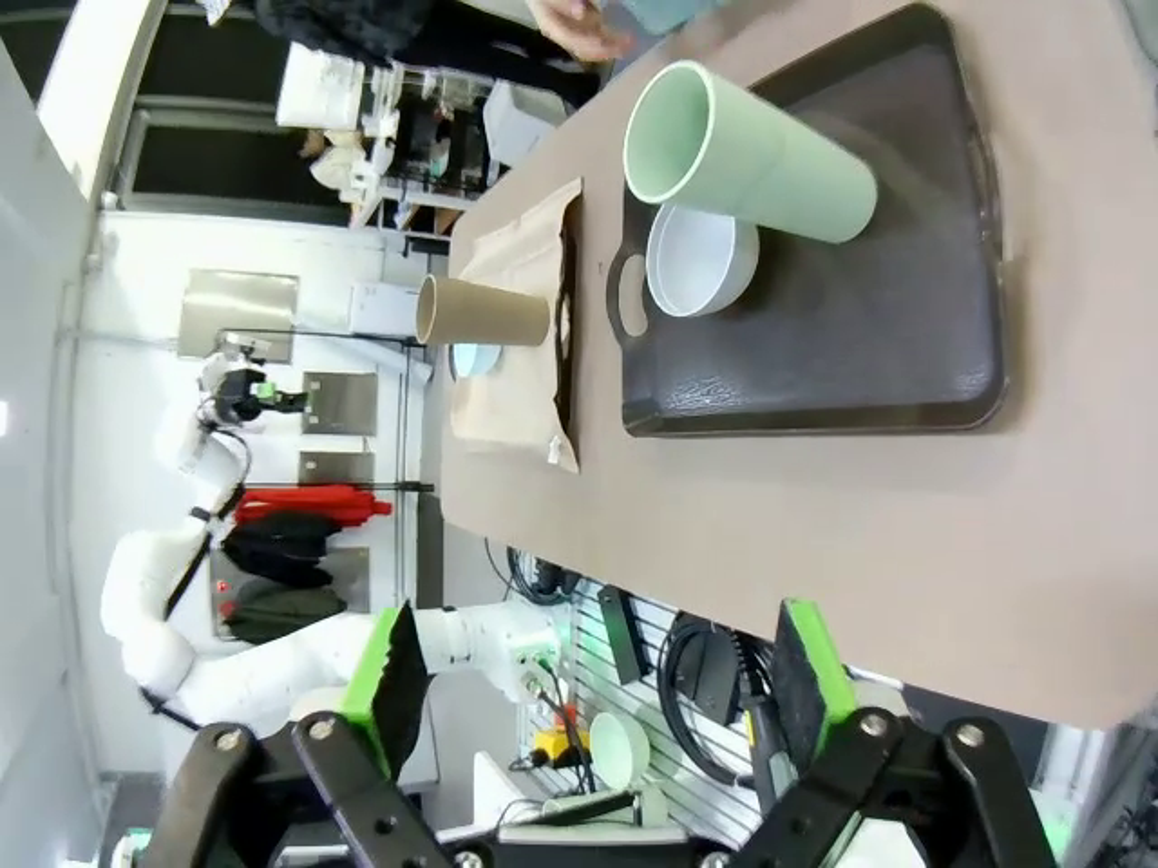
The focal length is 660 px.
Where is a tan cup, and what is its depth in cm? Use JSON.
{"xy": [460, 311], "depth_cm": 76.1}
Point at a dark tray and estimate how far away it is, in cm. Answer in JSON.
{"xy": [871, 333], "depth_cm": 40.9}
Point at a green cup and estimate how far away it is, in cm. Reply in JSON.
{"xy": [713, 149], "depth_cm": 31.4}
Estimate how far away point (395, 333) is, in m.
4.253
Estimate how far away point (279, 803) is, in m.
0.089
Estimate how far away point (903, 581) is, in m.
0.388
